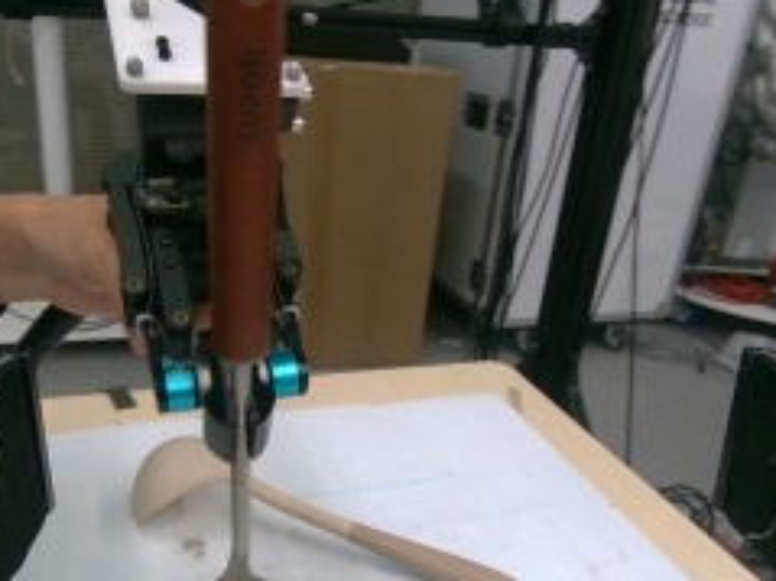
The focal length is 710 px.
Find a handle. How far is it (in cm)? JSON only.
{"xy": [245, 11], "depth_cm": 14.3}
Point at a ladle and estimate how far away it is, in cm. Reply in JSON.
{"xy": [183, 469], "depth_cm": 50.7}
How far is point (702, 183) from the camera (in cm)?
224.4
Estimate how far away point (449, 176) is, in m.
2.383
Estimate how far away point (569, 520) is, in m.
0.548
